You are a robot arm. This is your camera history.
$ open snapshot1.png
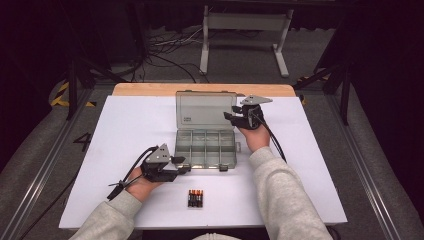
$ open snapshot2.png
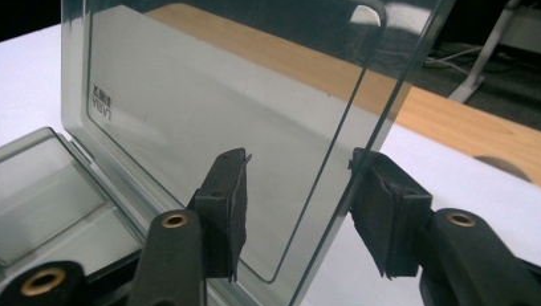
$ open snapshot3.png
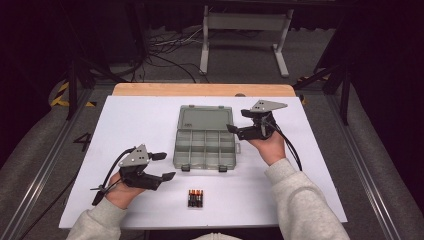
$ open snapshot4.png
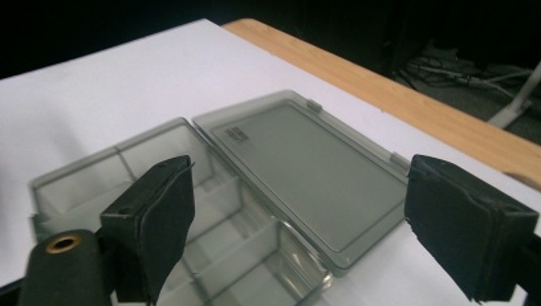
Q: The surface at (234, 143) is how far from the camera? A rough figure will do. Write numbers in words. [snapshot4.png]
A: thirty centimetres
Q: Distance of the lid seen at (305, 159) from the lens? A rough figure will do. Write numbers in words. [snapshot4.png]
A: twenty-nine centimetres
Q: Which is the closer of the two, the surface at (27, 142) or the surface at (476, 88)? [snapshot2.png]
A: the surface at (27, 142)
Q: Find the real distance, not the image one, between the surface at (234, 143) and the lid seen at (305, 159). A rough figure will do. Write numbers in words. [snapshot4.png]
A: eight centimetres
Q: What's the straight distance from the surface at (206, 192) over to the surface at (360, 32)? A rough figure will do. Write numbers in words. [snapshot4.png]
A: one hundred thirty-nine centimetres
